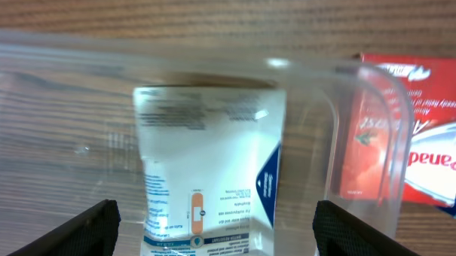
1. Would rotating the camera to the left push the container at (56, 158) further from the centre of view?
No
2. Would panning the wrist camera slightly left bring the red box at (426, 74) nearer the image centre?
No
